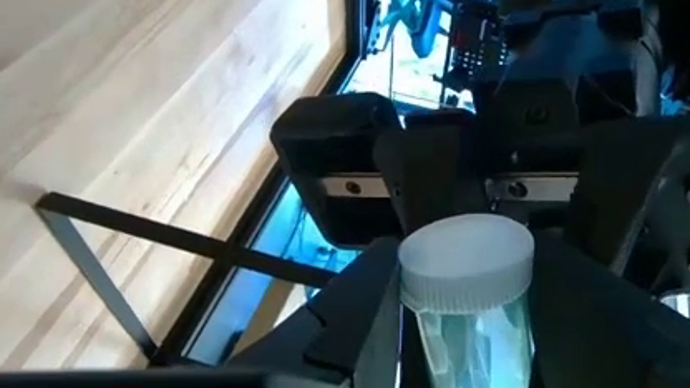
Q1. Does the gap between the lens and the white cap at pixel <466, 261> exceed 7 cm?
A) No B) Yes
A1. B

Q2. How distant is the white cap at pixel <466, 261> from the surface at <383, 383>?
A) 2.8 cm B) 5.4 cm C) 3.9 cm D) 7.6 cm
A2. A

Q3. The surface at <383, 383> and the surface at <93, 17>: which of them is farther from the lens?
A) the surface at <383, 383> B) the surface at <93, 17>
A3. B

